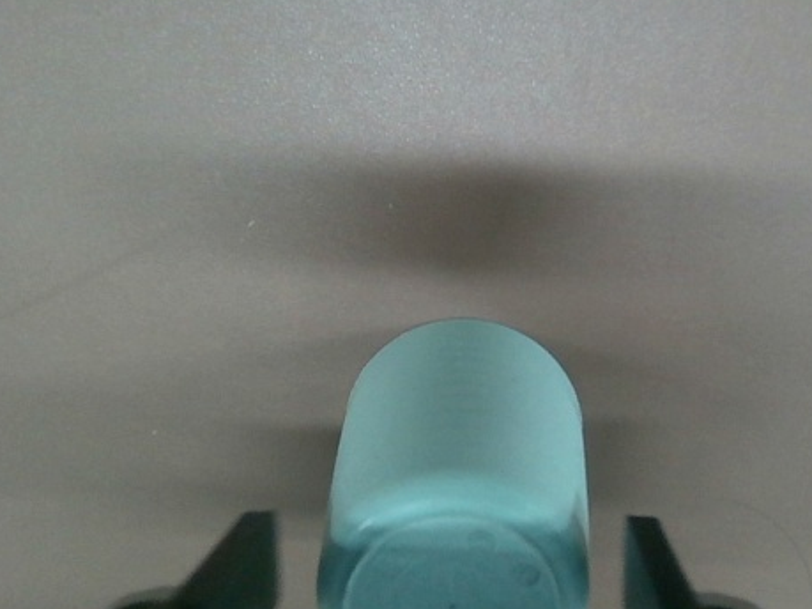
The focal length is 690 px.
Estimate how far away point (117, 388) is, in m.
0.210
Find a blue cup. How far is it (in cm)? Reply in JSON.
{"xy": [451, 581], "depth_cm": 13.4}
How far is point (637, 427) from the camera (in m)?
0.219
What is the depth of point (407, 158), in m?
0.198
